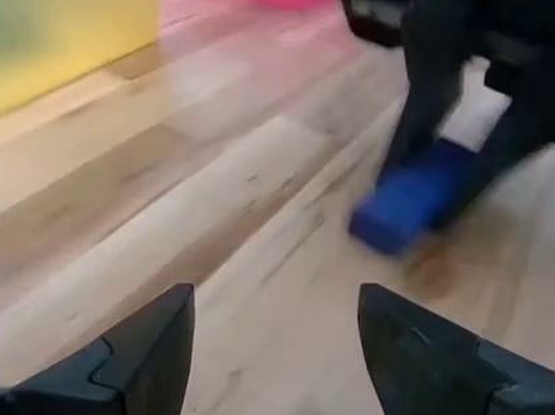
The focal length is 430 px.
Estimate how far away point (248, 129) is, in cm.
23.0
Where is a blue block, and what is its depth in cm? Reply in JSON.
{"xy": [396, 214], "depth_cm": 16.8}
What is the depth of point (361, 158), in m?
0.22
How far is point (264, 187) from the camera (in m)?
0.20
